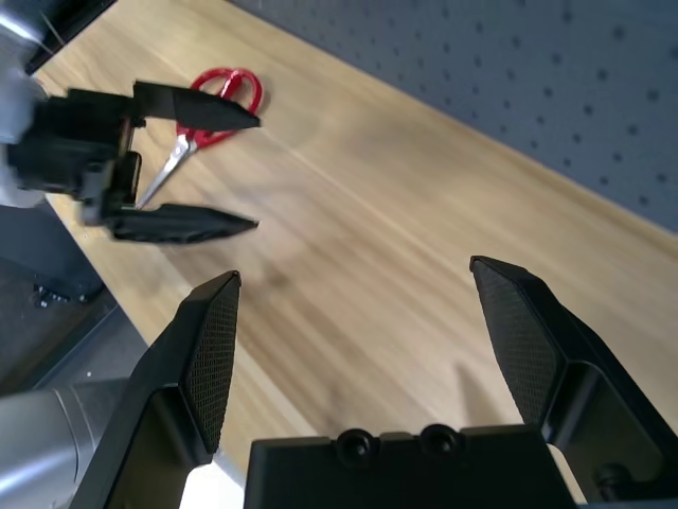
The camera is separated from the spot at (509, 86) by 27.2 centimeters.
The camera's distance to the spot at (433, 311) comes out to 27.6 centimeters.
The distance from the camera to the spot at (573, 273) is 26.4 centimeters.
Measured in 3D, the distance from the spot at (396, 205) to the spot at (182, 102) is 16.0 centimeters.
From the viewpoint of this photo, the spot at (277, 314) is 29.7 centimeters away.
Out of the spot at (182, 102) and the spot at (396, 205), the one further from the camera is the spot at (396, 205).
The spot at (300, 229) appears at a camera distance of 32.1 centimeters.
